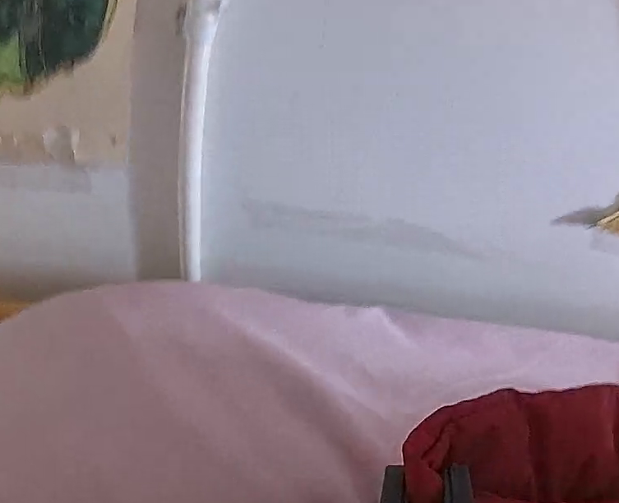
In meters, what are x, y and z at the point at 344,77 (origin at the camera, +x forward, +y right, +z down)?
(0.292, 0.017, -0.105)

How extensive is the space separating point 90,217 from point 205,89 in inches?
5.02

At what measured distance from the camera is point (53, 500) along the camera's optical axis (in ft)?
0.560

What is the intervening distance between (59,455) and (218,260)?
0.200m

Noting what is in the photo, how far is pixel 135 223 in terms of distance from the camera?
34.9 centimetres

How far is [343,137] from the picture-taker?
0.315 meters

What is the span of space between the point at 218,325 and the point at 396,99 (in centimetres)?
16.9

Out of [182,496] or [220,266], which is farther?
[220,266]

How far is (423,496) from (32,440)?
0.583ft

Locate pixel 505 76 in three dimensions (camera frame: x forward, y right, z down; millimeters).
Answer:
(286, 115, -114)

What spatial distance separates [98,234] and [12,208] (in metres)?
0.075

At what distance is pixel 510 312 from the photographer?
1.293ft

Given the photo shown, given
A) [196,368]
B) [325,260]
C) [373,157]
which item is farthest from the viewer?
[325,260]

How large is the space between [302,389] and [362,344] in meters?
0.053

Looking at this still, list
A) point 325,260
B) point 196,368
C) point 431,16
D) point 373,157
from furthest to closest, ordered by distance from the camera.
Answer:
point 325,260
point 373,157
point 431,16
point 196,368

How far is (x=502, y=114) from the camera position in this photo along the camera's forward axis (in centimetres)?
30.0

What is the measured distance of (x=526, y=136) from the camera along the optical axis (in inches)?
12.11

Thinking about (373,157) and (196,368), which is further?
(373,157)

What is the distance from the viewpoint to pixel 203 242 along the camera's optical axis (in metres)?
0.357

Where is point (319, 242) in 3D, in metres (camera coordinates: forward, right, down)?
(0.362, 0.007, -0.006)

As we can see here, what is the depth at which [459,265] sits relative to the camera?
37.0 centimetres

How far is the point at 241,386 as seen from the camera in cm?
22.7

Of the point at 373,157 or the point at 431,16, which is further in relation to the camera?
the point at 373,157
